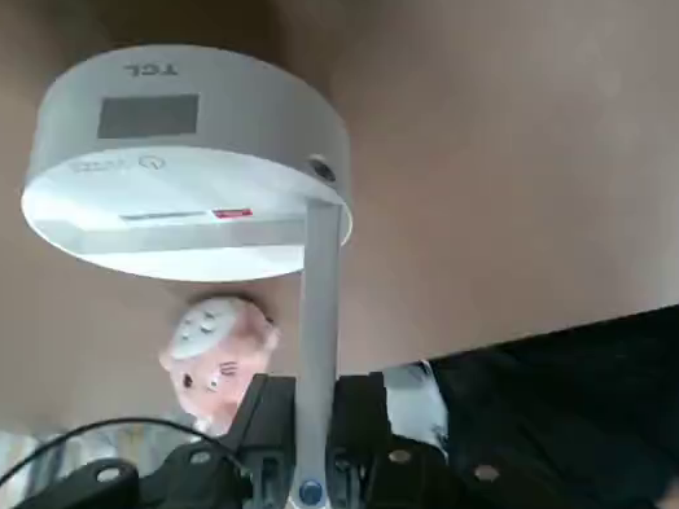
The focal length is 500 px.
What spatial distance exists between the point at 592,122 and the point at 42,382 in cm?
62.0

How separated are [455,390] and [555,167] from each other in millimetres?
654

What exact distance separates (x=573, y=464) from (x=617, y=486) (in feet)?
0.216

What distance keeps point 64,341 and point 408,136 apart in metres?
0.397

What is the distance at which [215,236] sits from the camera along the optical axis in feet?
0.610

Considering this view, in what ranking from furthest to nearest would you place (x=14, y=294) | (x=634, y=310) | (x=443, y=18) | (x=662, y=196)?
(x=634, y=310)
(x=14, y=294)
(x=662, y=196)
(x=443, y=18)

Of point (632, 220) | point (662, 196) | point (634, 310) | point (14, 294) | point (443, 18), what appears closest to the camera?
point (443, 18)

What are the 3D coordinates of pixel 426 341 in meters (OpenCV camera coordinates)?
(0.090, 0.089, 0.513)

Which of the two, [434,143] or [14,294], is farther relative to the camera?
[14,294]

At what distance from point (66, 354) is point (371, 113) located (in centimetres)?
42.6

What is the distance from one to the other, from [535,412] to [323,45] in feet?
2.392

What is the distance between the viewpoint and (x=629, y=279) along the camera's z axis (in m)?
0.406

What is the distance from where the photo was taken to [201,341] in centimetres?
37.3

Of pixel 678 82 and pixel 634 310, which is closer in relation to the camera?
pixel 678 82

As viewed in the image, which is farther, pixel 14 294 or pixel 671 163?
pixel 14 294

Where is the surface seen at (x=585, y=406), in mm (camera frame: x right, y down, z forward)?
(379, 234, 765)

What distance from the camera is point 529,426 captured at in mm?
770

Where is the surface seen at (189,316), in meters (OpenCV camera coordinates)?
(-0.115, 0.048, 0.391)

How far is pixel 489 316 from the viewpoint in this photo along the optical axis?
1.524 feet

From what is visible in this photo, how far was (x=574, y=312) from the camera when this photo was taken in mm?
463

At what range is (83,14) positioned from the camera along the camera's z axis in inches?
7.40

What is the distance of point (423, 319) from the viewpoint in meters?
0.461

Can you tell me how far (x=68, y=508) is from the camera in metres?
0.090
